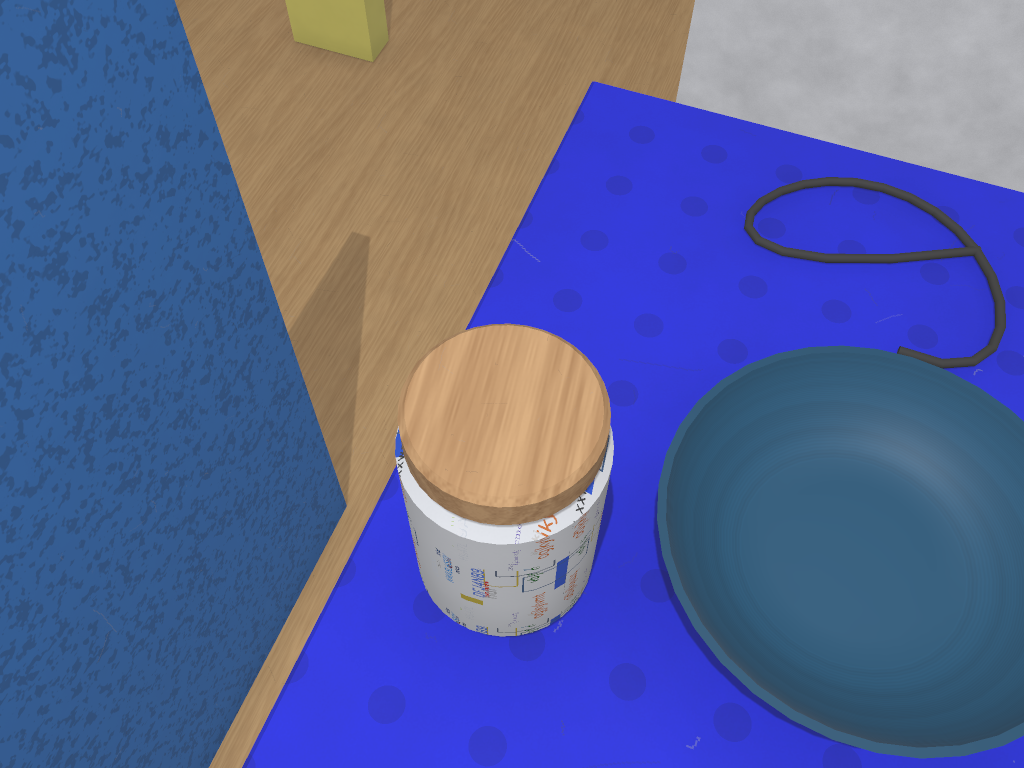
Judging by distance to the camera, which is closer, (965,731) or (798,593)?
(965,731)

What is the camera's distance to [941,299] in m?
0.403

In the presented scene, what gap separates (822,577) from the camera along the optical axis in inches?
13.05

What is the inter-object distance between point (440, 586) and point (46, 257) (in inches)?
13.89

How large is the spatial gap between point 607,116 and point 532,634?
26.1 cm

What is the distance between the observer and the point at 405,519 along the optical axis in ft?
1.139

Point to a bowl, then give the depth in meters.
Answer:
(856, 547), 0.337 meters

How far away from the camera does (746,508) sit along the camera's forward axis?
345 millimetres

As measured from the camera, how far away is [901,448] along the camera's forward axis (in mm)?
354

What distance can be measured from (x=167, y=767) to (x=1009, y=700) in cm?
81.3

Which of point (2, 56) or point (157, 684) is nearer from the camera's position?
point (2, 56)

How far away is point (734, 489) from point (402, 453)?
0.464 feet

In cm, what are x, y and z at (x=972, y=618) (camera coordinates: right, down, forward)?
(15.8, 8.0, 32.2)

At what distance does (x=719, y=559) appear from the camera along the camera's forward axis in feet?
1.085

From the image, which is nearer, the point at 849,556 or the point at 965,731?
the point at 965,731

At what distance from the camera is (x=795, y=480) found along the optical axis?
0.352m

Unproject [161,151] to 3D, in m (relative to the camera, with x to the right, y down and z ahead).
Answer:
(-0.220, -0.146, 0.591)

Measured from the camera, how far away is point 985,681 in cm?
30.3
